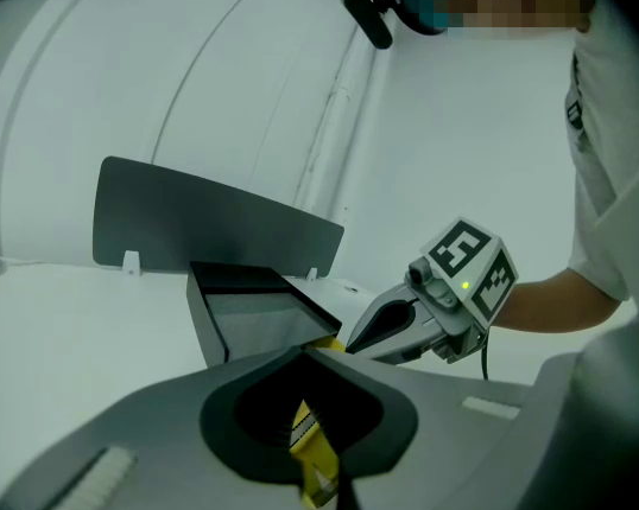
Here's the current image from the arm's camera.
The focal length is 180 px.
[INFO] the point at (193, 154) depth estimate (centimetres): 40
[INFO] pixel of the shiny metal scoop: no shiny metal scoop in view
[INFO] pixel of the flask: not in frame
[INFO] grey partition in frame: yes
